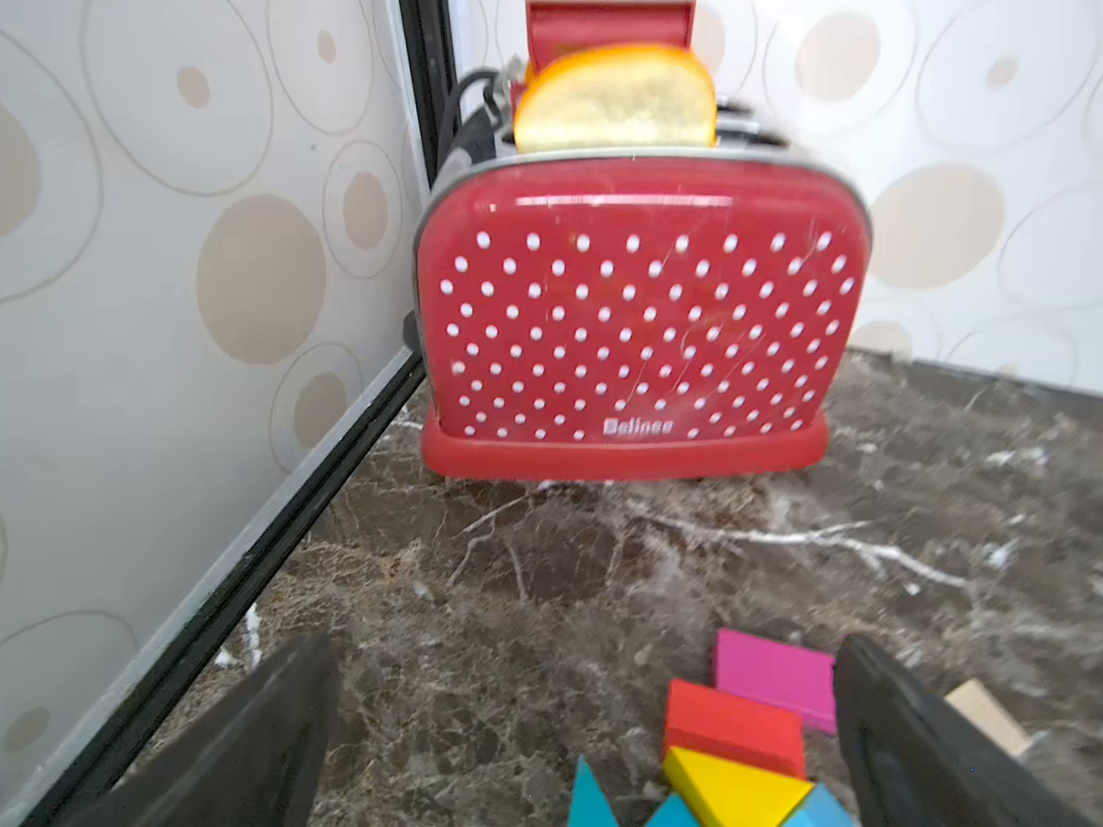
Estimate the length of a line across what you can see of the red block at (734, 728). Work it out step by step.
Actual size ≈ 6.1 cm
Edges: (666, 716), (802, 740)
Size in the image = √((802 − 666)² + (740 − 716)²) = 138 px
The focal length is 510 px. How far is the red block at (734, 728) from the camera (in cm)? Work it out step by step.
Distance from the camera = focal length × actual size ÷ size in the image = 510 × 6.1 ÷ 138 = 22.5 cm
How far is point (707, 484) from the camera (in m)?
0.349
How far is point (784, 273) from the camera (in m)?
0.261
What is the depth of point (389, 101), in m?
0.437
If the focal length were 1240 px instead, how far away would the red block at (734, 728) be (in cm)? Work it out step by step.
Distance from the camera = focal length × actual size ÷ size in the image = 1240 × 6.1 ÷ 138 = 54.8 cm
